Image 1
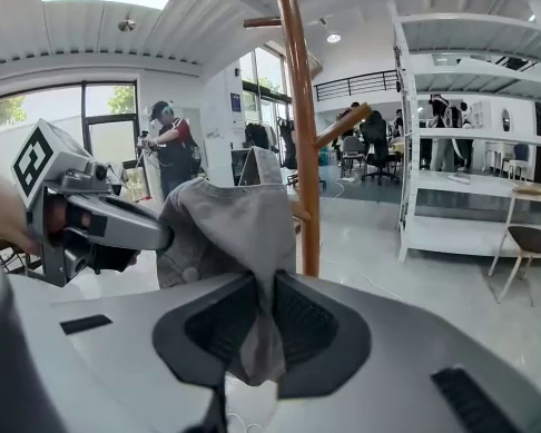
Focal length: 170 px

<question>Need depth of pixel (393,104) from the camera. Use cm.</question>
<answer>Depth: 469 cm.</answer>
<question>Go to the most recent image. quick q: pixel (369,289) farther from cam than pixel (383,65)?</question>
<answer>Nope</answer>
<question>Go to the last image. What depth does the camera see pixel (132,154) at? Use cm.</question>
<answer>244 cm, roughly.</answer>
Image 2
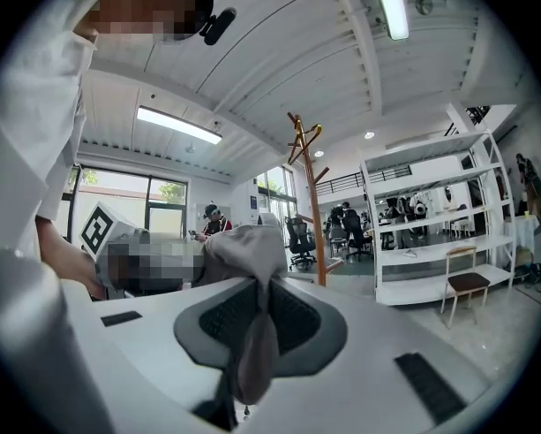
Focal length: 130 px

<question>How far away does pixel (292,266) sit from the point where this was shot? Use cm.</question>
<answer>The depth is 296 cm.</answer>
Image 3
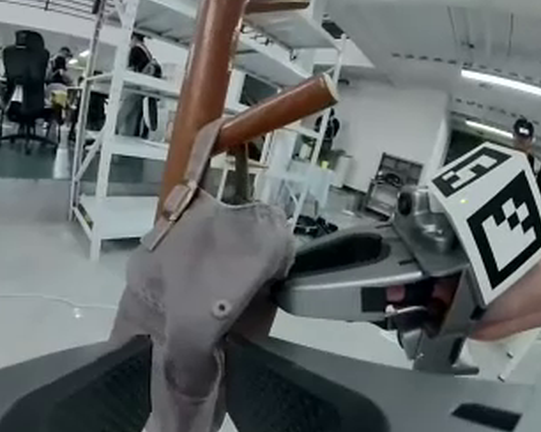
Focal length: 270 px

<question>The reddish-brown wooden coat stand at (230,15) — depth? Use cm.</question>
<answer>15 cm or so.</answer>
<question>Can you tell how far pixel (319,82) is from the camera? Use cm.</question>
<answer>Pixel (319,82) sits about 12 cm away.</answer>
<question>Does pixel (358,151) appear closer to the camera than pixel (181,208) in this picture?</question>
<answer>Nope</answer>
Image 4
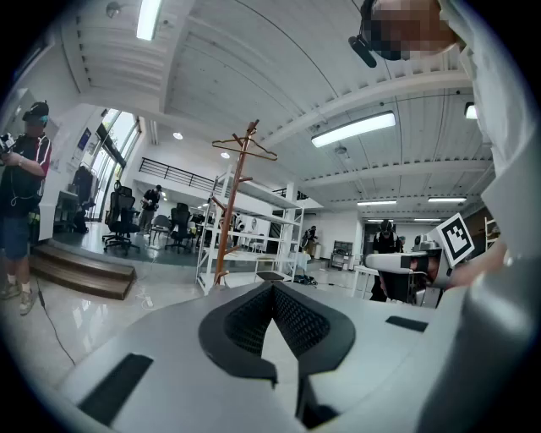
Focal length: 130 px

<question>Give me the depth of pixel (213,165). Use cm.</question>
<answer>That's 715 cm.</answer>
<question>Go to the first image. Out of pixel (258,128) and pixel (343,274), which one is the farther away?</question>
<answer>Pixel (258,128), by depth.</answer>
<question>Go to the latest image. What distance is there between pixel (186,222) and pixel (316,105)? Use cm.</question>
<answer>Approximately 333 cm.</answer>
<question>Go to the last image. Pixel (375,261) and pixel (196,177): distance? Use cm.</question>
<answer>I'd say 840 cm.</answer>
